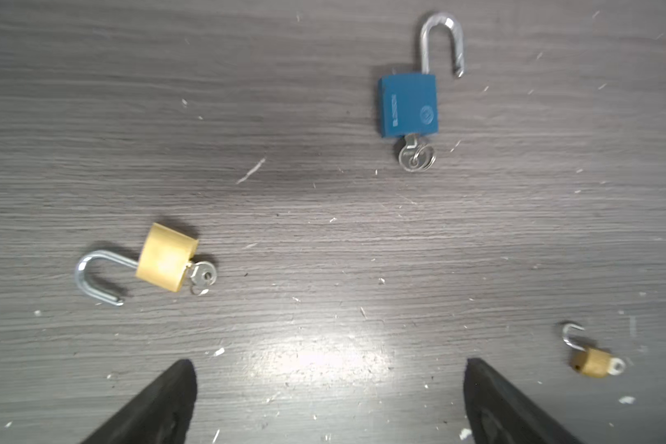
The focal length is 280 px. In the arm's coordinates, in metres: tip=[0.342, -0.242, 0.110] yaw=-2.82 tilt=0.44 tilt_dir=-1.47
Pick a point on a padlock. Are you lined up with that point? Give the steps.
Padlock: at (164, 265)
Spot straight below the gripper: (308, 292)
Gap right in the picture: about -0.090 m
Gap up in the picture: about 0.021 m
Picture right, in the arm's axes = (cos(yaw), sin(yaw)) = (cos(-2.82), sin(-2.82)) = (-0.949, -0.316)
Picture up, in the arm's axes = (-sin(yaw), cos(yaw)) = (0.316, -0.949)
Move = gap right * picture right + gap up * picture up = -0.090 * (-0.949, -0.316) + 0.021 * (0.316, -0.949) = (0.092, 0.009) m
Goal = tip + move = (0.342, -0.242) + (0.092, 0.009) = (0.434, -0.233) m
Distance to move = sqrt(0.092^2 + 0.009^2) = 0.092 m
Lined up (within 0.02 m)? 0.092 >= 0.02, so no
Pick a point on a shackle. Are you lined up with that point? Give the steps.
Shackle: at (440, 18)
Spot straight below the gripper: (308, 292)
Gap right in the picture: about 0.087 m
Gap up in the picture: about 0.173 m
Picture right, in the arm's axes = (cos(yaw), sin(yaw)) = (cos(-2.82), sin(-2.82)) = (-0.949, -0.316)
Picture up, in the arm's axes = (-sin(yaw), cos(yaw)) = (0.316, -0.949)
Move = gap right * picture right + gap up * picture up = 0.087 * (-0.949, -0.316) + 0.173 * (0.316, -0.949) = (-0.028, -0.192) m
Goal = tip + move = (0.342, -0.242) + (-0.028, -0.192) = (0.314, -0.434) m
Distance to move = sqrt((-0.028)^2 + (-0.192)^2) = 0.194 m
Lined up (within 0.02 m)? 0.194 >= 0.02, so no
